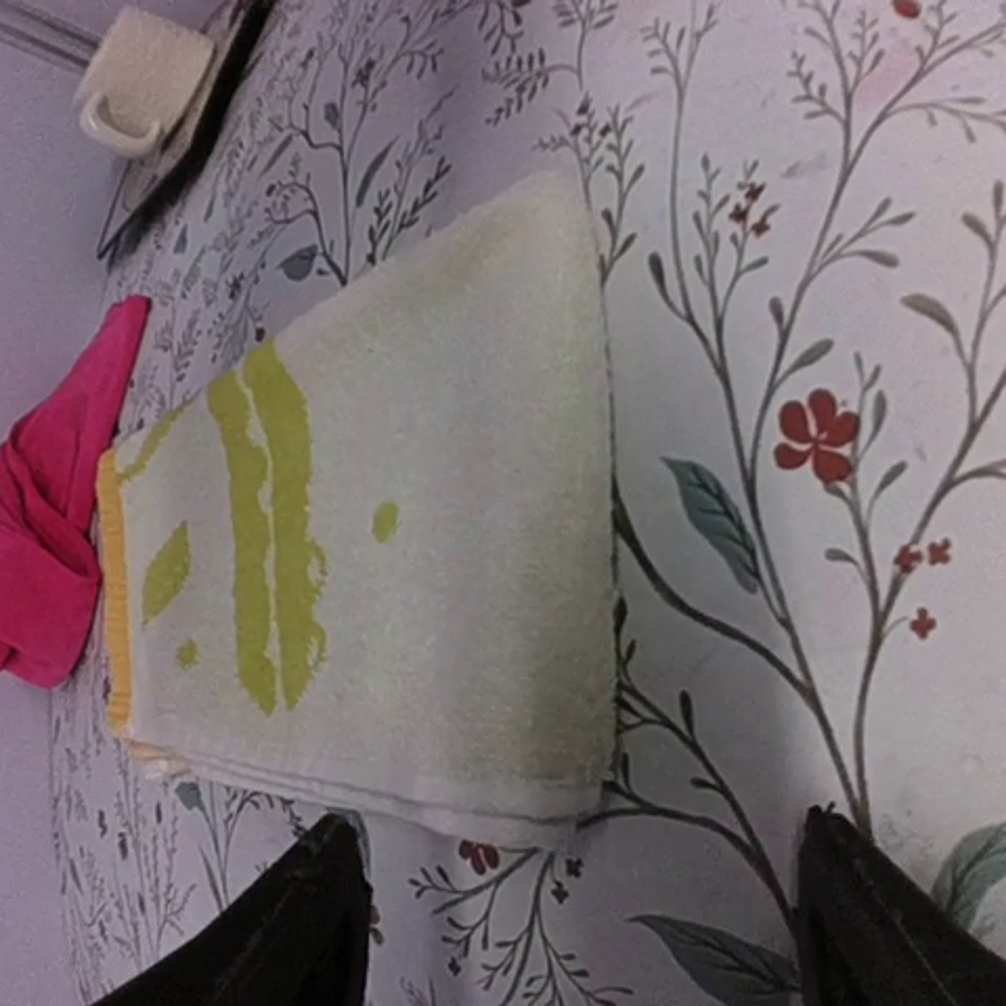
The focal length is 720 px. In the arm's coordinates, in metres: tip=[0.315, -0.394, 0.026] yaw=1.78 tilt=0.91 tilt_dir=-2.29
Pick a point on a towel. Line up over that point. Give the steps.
Towel: pixel (361, 585)
Where the gripper would land: (666, 825)
Error right in the image ≈ -0.068 m
Error up in the image ≈ 0.044 m
Image right, in the arm's axes = (cos(yaw), sin(yaw)) = (cos(1.78), sin(1.78)) = (-0.208, 0.978)
Image up, in the arm's axes = (-sin(yaw), cos(yaw)) = (-0.978, -0.208)
Move = error right × image right + error up × image up = -0.068 × (-0.208, 0.978) + 0.044 × (-0.978, -0.208) = (-0.029, -0.076) m
Target = tip + move = (0.315, -0.394) + (-0.029, -0.076) = (0.286, -0.470) m
Distance to move = √((-0.029)² + (-0.076)²) = 0.081 m
Lined up already (within 0.02 m)? 0.081 ≥ 0.02, so no
